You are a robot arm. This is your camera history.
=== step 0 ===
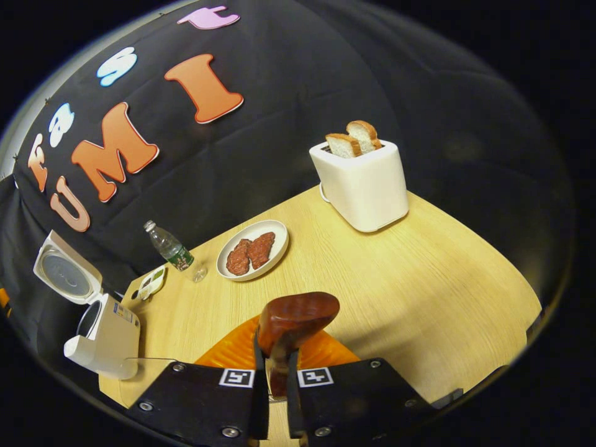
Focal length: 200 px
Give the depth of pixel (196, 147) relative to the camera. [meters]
Approx. 0.513 metres.
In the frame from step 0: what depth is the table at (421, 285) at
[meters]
Approx. 0.230 metres.
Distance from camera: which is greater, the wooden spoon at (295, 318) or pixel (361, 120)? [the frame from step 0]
Pixel (361, 120).
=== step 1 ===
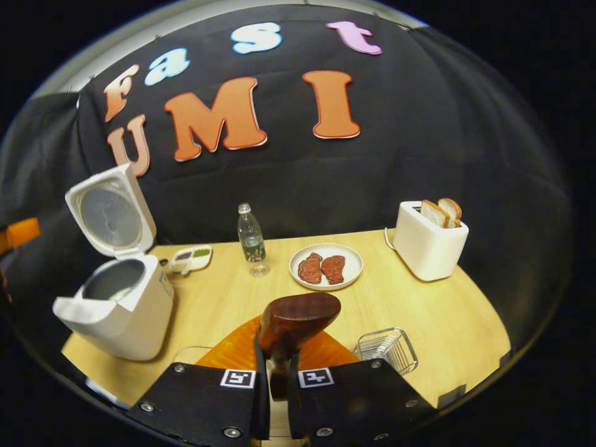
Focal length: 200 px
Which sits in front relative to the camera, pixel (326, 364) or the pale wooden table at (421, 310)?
Pixel (326, 364).
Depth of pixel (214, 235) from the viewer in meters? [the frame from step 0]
Approx. 0.694 metres.
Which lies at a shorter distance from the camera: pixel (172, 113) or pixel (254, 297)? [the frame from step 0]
Pixel (254, 297).
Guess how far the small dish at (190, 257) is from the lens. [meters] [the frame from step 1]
Approx. 0.643 metres.
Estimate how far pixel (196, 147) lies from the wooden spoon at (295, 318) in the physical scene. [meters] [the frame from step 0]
Approx. 0.620 metres.
